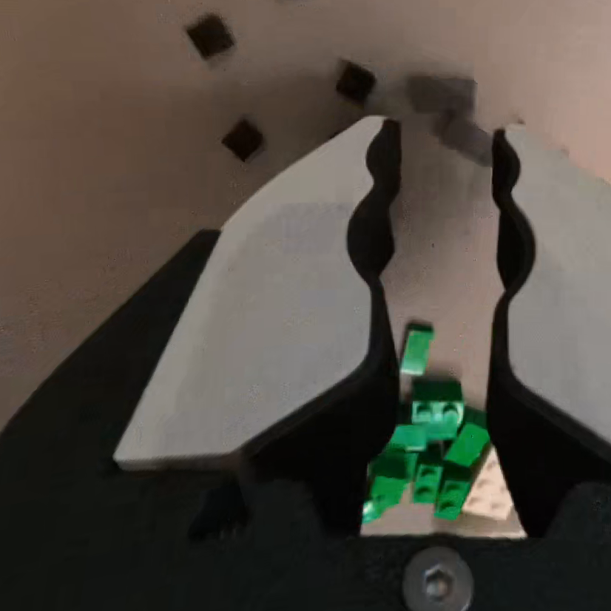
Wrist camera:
Which of these is closer to the viewer: the spot at pixel (234, 322) or the spot at pixel (442, 436)? The spot at pixel (234, 322).
Not the pixel distance, the real one: how far is the spot at pixel (234, 322) from the spot at pixel (606, 9)? Round it. Don't use digits. Five inches.
Compute the depth of the spot at pixel (312, 333) in camera coordinates. Round it. Don't use digits. Three inches.
